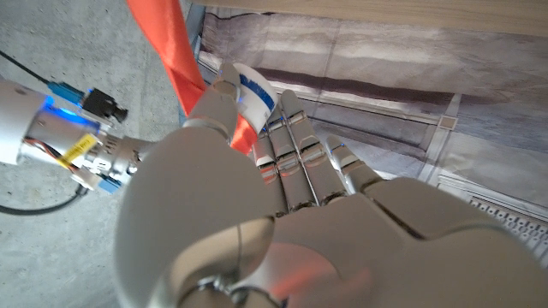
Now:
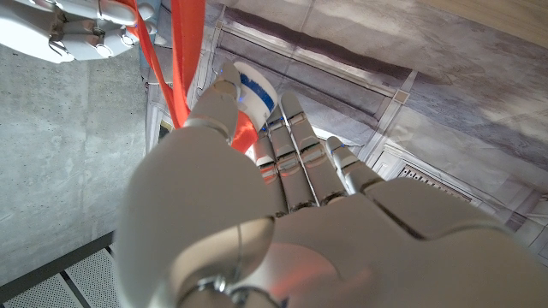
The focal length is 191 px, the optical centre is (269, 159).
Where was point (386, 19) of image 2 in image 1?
[412, 50]
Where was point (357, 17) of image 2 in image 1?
[380, 54]
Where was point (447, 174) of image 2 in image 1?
[534, 205]
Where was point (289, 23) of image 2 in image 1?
[311, 71]
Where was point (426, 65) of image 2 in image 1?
[471, 86]
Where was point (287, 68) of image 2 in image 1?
[314, 111]
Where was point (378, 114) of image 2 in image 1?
[423, 144]
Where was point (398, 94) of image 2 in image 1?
[444, 120]
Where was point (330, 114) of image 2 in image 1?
[367, 150]
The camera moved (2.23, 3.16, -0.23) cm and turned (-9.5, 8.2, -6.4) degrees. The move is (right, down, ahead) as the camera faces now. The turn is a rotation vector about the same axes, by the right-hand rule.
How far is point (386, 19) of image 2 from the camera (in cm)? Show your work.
In image 1: (412, 50)
Lens distortion: small, but non-square pixels can throw off triangulation
Depth by eye ~ 46.0 cm
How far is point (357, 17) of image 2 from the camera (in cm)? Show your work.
In image 1: (380, 54)
Lens distortion: small, but non-square pixels can throw off triangulation
Depth by eye ~ 48.4 cm
